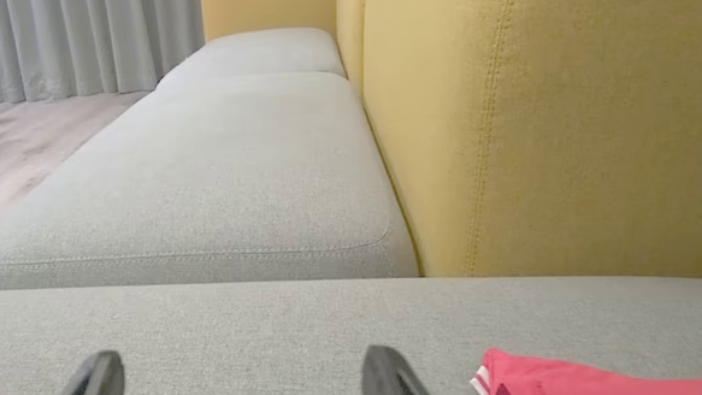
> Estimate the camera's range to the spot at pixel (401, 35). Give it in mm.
967
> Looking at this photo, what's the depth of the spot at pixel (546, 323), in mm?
426
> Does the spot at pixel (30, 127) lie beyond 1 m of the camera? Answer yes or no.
yes
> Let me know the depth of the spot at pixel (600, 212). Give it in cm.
59.4
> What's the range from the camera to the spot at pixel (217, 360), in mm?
362
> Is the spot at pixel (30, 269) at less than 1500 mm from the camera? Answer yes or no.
yes
